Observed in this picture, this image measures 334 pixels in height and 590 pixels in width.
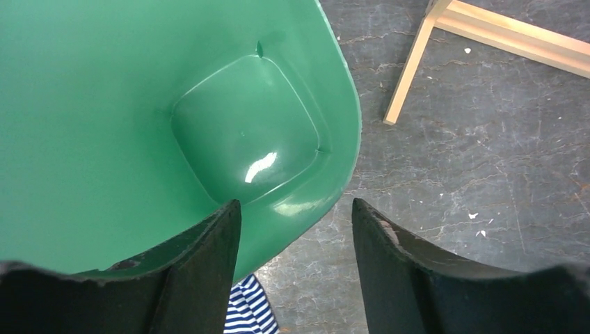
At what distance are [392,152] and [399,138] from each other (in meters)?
0.019

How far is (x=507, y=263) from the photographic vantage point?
0.368m

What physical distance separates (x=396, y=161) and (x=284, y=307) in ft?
0.785

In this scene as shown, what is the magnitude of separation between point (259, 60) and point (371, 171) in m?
0.188

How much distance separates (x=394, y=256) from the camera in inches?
3.21

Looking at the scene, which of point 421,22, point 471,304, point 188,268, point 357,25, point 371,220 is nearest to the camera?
point 471,304

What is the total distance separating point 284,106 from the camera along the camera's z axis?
0.338 m

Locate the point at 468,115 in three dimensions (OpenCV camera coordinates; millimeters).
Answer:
(207, -65, 366)

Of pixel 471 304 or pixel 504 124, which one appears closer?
pixel 471 304

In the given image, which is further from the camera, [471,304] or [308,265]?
[308,265]

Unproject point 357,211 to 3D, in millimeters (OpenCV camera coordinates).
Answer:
(25, 19, 132)

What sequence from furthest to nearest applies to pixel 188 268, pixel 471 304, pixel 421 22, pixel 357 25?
pixel 357 25
pixel 421 22
pixel 188 268
pixel 471 304

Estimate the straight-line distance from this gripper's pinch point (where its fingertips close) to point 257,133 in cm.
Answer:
21.1

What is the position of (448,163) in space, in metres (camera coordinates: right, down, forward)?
(0.184, -0.006, 0.370)

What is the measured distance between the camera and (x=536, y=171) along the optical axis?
36.2cm

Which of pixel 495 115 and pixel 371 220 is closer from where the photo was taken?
pixel 371 220

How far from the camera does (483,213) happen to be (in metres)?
0.368

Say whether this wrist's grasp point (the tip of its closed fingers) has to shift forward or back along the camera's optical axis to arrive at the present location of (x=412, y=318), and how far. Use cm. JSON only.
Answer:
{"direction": "back", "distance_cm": 8.0}

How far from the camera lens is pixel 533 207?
0.363 meters

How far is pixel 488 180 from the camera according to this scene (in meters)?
0.367

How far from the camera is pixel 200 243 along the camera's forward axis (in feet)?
0.298

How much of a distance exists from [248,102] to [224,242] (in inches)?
10.02

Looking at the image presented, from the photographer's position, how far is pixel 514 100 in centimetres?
36.1

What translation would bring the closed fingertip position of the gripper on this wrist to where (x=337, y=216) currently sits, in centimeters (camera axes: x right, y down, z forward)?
(5.0, 4.4, 23.5)

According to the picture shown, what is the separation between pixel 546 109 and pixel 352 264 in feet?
0.990

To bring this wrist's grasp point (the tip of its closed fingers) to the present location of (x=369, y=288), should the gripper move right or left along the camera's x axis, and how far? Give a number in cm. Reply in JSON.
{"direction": "right", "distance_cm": 2.8}

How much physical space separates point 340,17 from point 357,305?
367 millimetres
